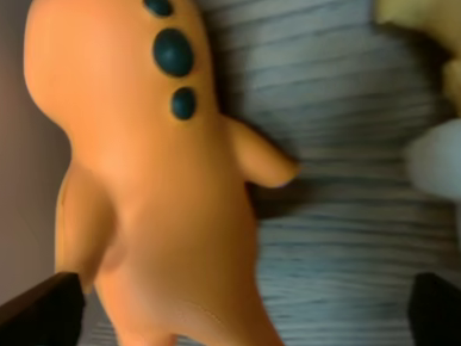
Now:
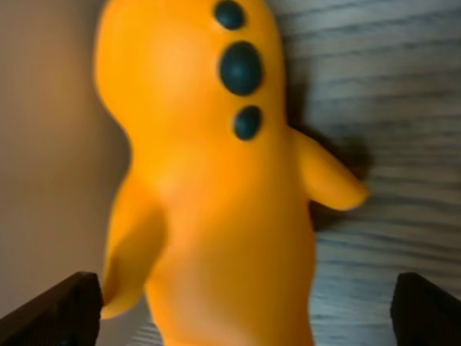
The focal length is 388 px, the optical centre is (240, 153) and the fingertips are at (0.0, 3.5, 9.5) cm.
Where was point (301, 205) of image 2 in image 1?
[239, 185]
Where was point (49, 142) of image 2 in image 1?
out of view
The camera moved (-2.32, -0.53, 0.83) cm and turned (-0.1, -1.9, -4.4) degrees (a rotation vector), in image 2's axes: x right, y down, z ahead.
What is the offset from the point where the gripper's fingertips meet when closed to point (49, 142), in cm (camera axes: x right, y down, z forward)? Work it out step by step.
In image 1: out of view, so can't triangulate
Depth by eye ≈ 12.2 cm
Right of the camera = (x − centre x) × depth ÷ focal length = (49 − 240) × 12.2 ÷ 388 = -6.0 cm
Down from the camera = (y − centre y) × depth ÷ focal length = (142 − 153) × 12.2 ÷ 388 = -0.3 cm
From the fingertips = (right, down, depth) − fingertips = (-6.0, -0.3, 12.2) − (0.0, 3.5, 9.5) = (-6.0, -3.8, 2.7) cm
If I closed now, would that point be between the fingertips? no
